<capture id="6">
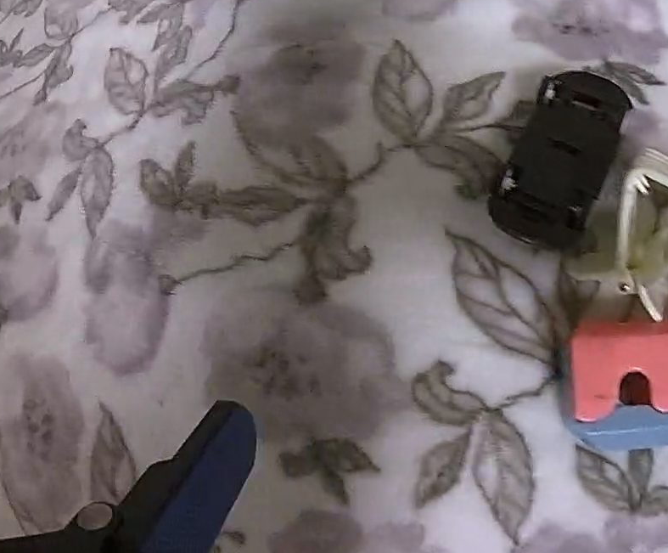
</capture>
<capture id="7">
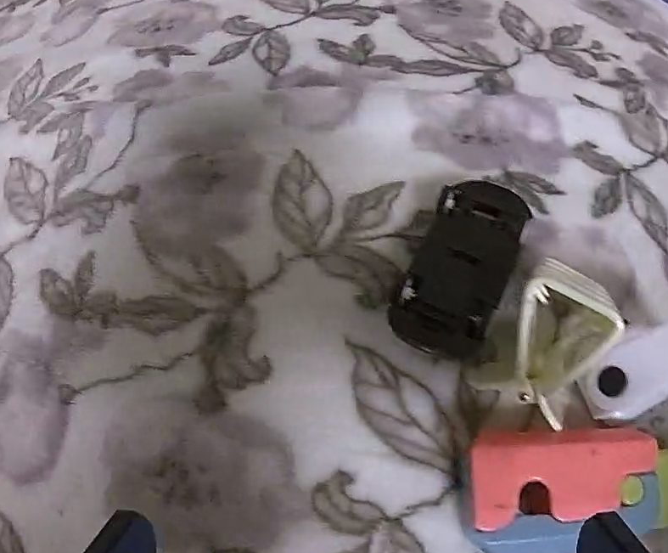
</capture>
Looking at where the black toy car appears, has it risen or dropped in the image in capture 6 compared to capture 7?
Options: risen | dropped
risen
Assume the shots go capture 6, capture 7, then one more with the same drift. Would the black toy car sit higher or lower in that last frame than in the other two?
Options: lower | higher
lower
